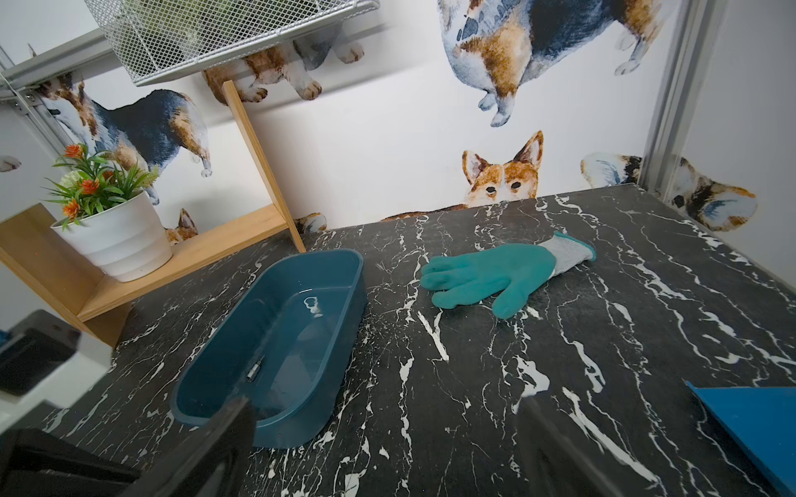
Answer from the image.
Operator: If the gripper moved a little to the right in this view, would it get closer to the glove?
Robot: Yes
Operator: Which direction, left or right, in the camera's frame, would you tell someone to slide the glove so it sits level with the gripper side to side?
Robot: Left
